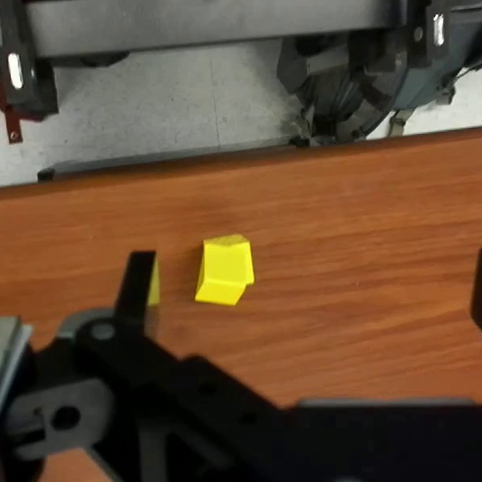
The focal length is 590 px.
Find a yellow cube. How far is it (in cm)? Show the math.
Position in the image: (225, 276)
Edges: (222, 304), (232, 235)
Size in the image = sqrt((232 - 222)^2 + (304 - 235)^2) = 70 px
Real size: about 5.0 cm
Depth = focal length * real size / size in the image = 590 * 5.0 / 70 = 42.1 cm
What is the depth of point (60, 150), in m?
1.180
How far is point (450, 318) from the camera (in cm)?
48.2
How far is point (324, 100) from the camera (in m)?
1.070
